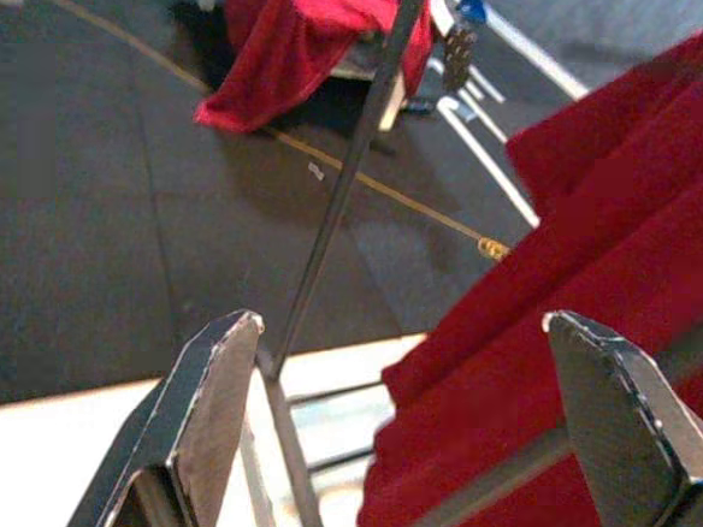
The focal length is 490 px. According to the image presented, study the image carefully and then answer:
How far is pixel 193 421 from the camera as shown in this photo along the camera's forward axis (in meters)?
0.074

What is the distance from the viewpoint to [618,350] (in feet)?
0.279

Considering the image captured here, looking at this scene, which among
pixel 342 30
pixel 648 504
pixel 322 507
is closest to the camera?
pixel 648 504

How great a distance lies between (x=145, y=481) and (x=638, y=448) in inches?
2.81

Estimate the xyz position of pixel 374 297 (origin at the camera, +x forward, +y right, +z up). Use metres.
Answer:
(1.113, 0.053, -0.078)

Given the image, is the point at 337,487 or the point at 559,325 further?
the point at 337,487

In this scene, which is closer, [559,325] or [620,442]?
[620,442]

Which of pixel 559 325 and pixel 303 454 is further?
pixel 303 454

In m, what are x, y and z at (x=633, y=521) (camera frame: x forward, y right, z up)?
(0.076, 0.044, -0.041)

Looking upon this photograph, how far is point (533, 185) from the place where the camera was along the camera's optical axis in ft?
1.817

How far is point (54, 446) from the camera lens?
72.5cm

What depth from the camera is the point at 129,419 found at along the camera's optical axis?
77 mm

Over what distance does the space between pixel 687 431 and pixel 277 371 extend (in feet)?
2.620

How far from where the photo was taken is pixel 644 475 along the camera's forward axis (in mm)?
71

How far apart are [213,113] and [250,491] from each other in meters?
1.064

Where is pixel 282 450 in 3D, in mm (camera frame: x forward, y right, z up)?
(800, -112, -303)

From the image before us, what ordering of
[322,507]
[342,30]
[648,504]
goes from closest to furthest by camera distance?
[648,504] < [322,507] < [342,30]

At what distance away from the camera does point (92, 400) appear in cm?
78.5

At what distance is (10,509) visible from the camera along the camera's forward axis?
65.9 cm

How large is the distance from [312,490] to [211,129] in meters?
1.004

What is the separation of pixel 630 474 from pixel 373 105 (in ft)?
1.489

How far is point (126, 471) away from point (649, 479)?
2.90 inches

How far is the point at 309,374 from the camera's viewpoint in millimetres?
913
